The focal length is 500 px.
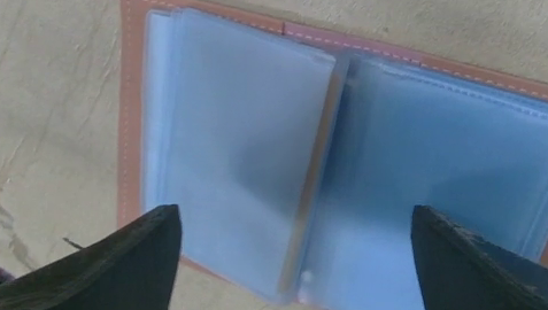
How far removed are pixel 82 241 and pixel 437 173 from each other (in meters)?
0.163

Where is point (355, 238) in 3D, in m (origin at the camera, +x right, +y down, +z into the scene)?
(0.028, 0.028, 0.169)

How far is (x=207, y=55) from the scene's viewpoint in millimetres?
157

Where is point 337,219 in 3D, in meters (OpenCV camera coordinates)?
(0.022, 0.022, 0.169)

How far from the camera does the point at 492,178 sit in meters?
0.142

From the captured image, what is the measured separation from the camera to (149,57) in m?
0.169

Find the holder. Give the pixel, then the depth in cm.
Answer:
(461,150), 14.3 cm

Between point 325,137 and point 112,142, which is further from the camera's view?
point 112,142

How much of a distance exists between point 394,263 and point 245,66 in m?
0.082

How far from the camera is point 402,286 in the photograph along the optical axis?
16.9 centimetres

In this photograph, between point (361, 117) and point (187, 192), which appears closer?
point (361, 117)

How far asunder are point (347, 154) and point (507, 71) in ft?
0.174

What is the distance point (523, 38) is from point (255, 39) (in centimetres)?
7.6

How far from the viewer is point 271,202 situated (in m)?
0.172

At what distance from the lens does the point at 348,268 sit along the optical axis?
175 millimetres

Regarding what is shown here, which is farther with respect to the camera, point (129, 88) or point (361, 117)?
point (129, 88)

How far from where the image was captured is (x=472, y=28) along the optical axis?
5.34 inches

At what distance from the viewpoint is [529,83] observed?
13.4 centimetres
